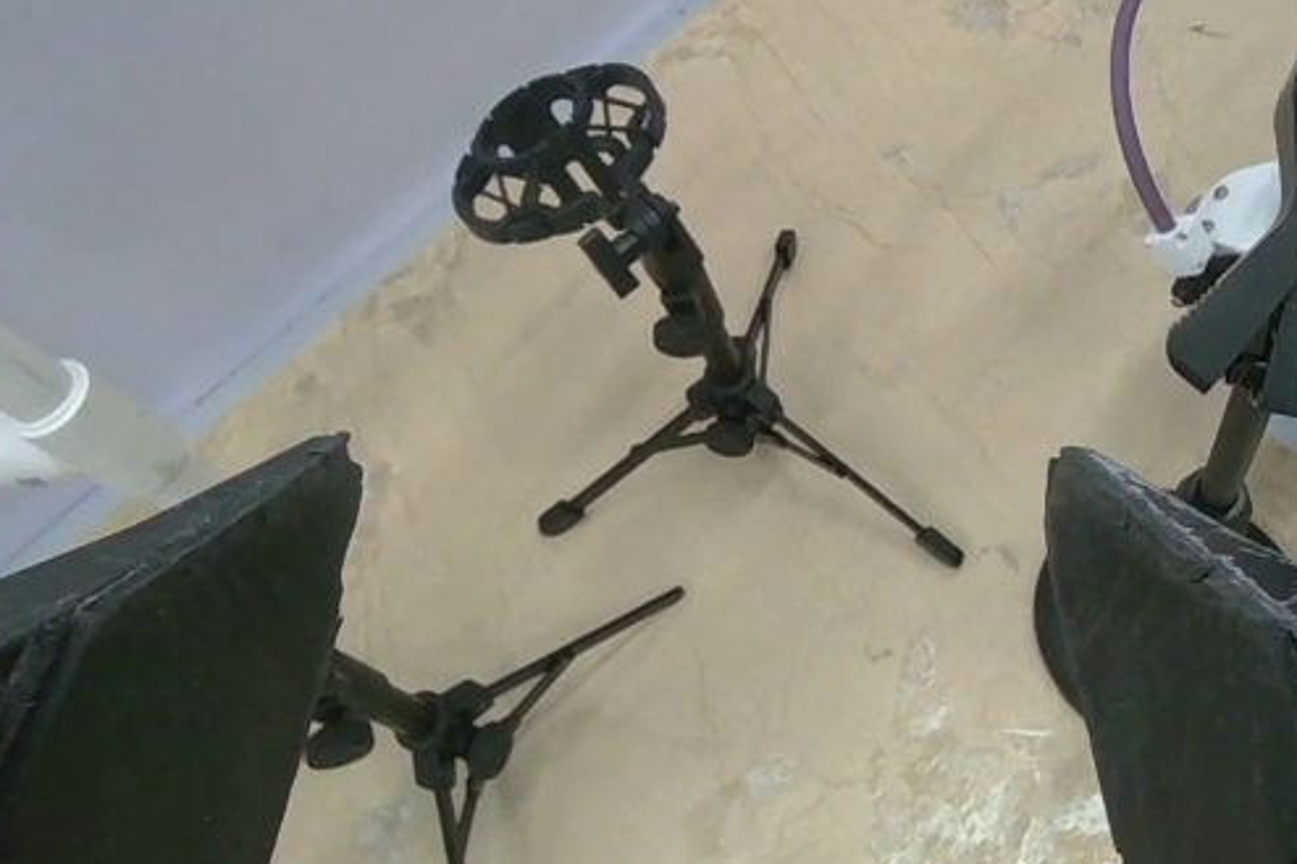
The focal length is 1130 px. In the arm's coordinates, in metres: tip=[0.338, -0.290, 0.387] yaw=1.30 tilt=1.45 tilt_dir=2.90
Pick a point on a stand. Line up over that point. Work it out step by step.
Stand: at (431, 718)
Going straight down, the gripper lands at: (938, 859)
Gap right in the image ≈ -0.186 m
Gap up in the image ≈ 0.044 m
Image right, in the arm's axes = (cos(yaw), sin(yaw)) = (cos(1.30), sin(1.30)) = (0.267, 0.964)
Image up, in the arm's axes = (-sin(yaw), cos(yaw)) = (-0.964, 0.267)
Move = gap right × image right + gap up × image up = -0.186 × (0.267, 0.964) + 0.044 × (-0.964, 0.267) = (-0.092, -0.168) m
Goal = tip + move = (0.338, -0.290) + (-0.092, -0.168) = (0.246, -0.458) m
Length of the move = √((-0.092)² + (-0.168)²) = 0.192 m
Lined up before moving (within 0.02 m)? 0.192 ≥ 0.02, so no
